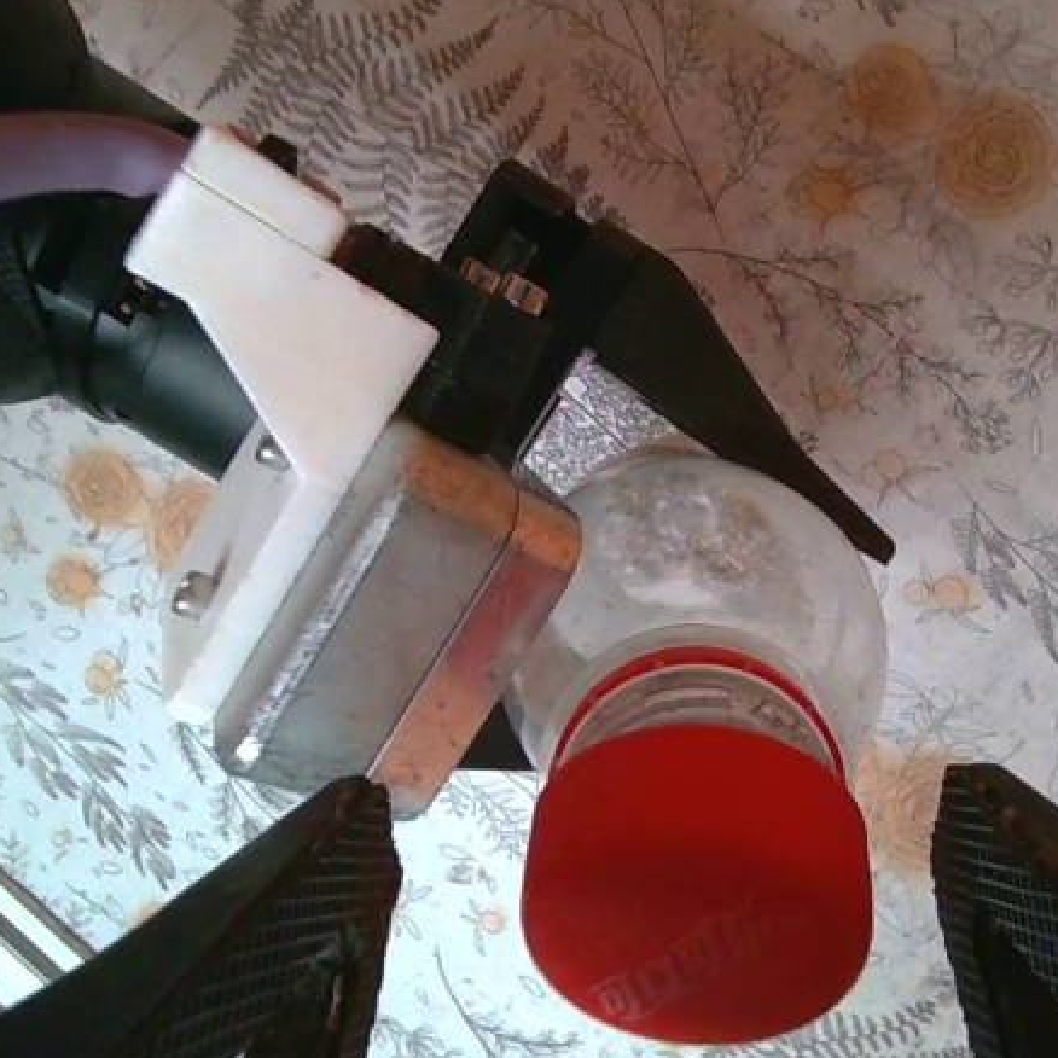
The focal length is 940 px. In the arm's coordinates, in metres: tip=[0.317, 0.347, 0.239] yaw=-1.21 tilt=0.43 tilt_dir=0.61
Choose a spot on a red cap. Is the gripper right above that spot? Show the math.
Red cap: at (696, 892)
Where the gripper would land: (668, 816)
Error right in the image ≈ 0.004 m
Error up in the image ≈ 0.002 m
Image right, in the arm's axes = (cos(yaw), sin(yaw)) = (cos(-1.21), sin(-1.21)) = (0.353, -0.936)
Image up, in the arm's axes = (-sin(yaw), cos(yaw)) = (0.936, 0.353)
Move = error right × image right + error up × image up = 0.004 × (0.353, -0.936) + 0.002 × (0.936, 0.353) = (0.003, -0.003) m
Target = tip + move = (0.317, 0.347) + (0.003, -0.003) = (0.320, 0.344) m
Length of the move = √(0.003² + (-0.003)²) = 0.004 m
Lined up (within 0.02 m)? 0.004 < 0.02, so yes
